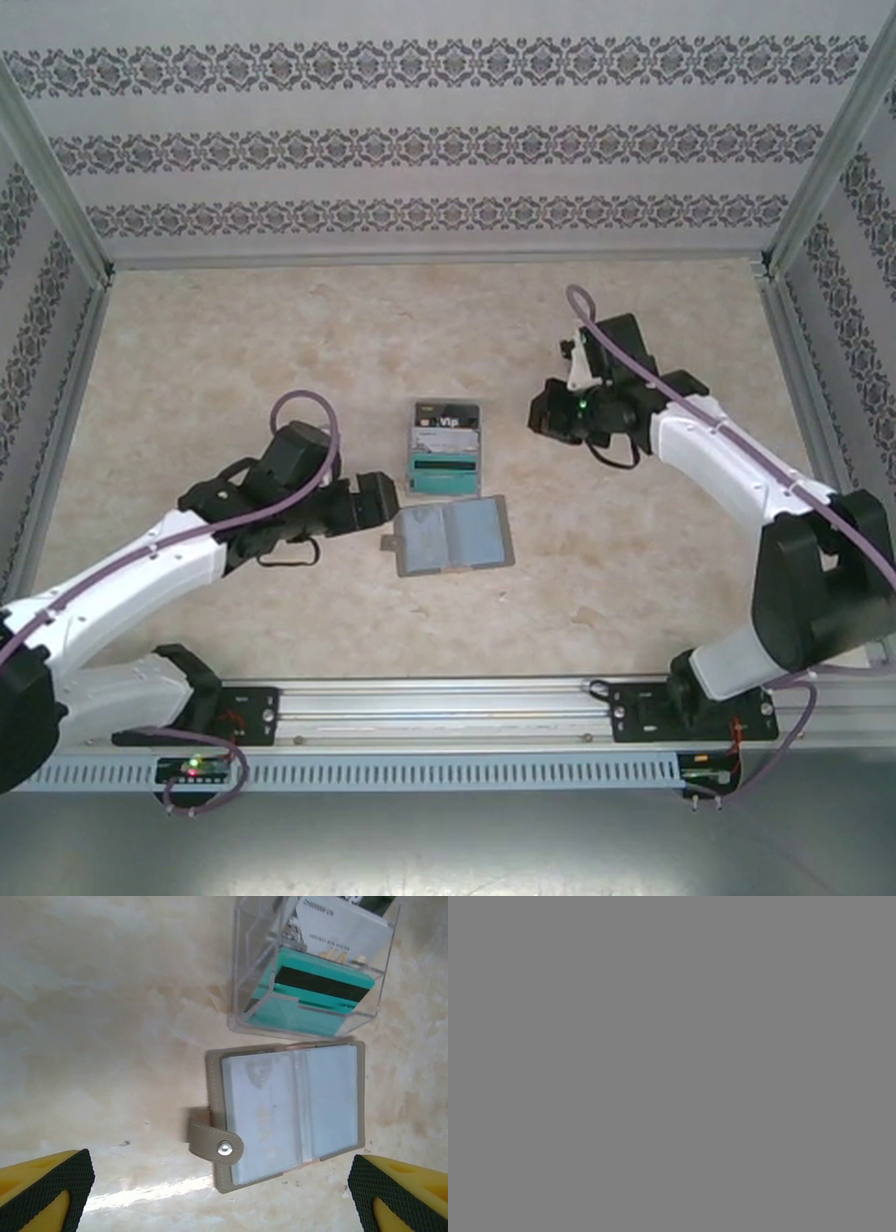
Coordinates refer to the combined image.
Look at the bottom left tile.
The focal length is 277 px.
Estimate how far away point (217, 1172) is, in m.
0.20
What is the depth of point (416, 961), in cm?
31.1
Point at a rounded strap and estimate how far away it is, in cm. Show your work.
Location: (213, 1141)
Endpoints: (188, 1136), (242, 1154)
Apparent size = √((242 − 188)² + (1154 − 1136)²) = 57 px
Actual size ≈ 3.8 cm
Depth = focal length × actual size / apparent size = 277 × 3.8 / 57 = 18.5 cm
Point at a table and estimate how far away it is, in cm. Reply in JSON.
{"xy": [105, 1001], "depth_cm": 16.7}
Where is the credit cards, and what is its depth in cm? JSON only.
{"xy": [322, 983], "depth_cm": 19.1}
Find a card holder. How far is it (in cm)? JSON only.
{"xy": [287, 1109], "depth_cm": 21.8}
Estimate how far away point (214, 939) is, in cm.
19.9
